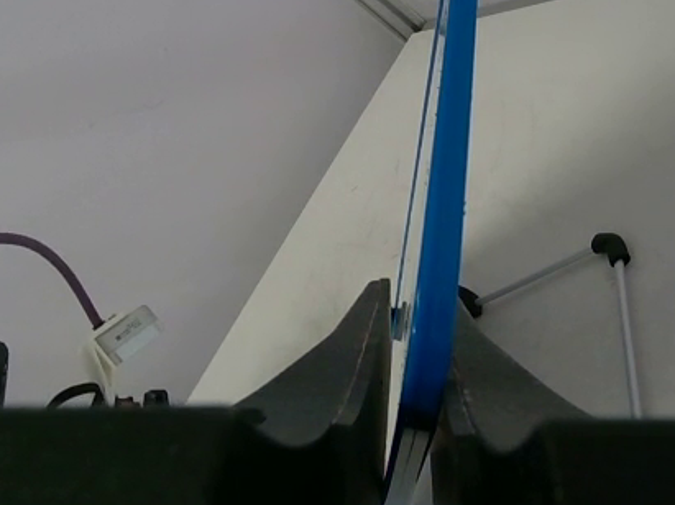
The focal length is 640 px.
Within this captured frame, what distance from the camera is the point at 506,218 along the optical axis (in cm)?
42.3

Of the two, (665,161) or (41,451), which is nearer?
(41,451)

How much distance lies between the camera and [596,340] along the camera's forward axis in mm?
310

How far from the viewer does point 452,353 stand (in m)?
0.09

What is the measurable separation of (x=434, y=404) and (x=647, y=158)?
30.5cm

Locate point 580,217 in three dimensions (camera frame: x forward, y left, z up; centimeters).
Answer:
(36.4, -14.3, 2.1)

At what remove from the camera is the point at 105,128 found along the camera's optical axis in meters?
0.72

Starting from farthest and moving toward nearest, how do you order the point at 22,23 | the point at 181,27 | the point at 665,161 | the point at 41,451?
the point at 181,27 → the point at 22,23 → the point at 665,161 → the point at 41,451

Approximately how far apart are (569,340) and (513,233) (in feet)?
0.34

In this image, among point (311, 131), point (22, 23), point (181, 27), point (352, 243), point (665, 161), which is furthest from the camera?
point (311, 131)

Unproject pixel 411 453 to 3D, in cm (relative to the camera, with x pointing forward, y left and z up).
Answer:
(10.2, -1.2, -3.2)

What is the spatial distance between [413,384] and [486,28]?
1.888 ft

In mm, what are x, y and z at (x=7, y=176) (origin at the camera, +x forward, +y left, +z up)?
(704, 341, 80)

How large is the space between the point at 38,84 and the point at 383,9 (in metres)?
0.40

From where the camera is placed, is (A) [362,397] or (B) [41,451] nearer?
(B) [41,451]

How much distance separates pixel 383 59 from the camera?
804 mm

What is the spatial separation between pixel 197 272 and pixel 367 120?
0.887 feet

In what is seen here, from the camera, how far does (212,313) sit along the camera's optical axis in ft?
2.63

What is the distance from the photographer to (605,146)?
37.5 cm

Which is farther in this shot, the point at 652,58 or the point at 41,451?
the point at 652,58

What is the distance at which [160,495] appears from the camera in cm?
3.3

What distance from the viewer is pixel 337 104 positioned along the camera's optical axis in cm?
79.8

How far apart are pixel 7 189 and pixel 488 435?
73.9cm
